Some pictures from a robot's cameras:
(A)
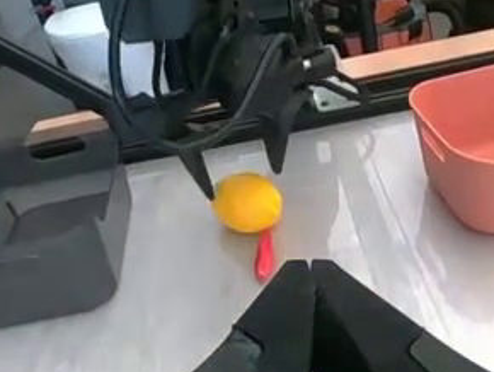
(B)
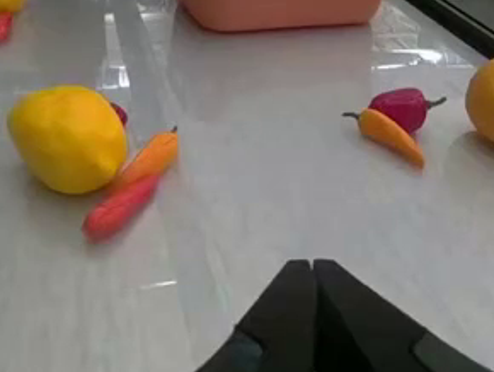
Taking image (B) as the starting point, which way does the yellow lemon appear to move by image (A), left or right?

Right

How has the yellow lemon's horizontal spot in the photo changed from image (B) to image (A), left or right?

Right

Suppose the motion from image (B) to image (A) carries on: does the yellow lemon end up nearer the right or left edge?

Right

